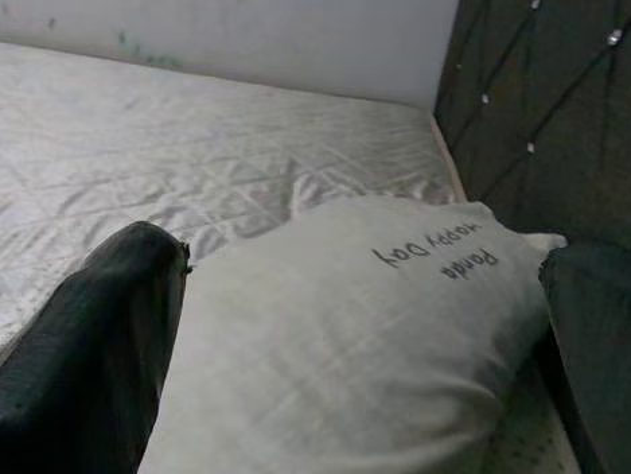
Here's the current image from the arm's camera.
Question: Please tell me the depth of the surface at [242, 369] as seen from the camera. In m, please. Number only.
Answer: 0.371

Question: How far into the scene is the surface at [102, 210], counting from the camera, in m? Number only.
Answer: 0.811

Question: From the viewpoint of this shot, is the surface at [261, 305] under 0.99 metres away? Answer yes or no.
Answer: yes

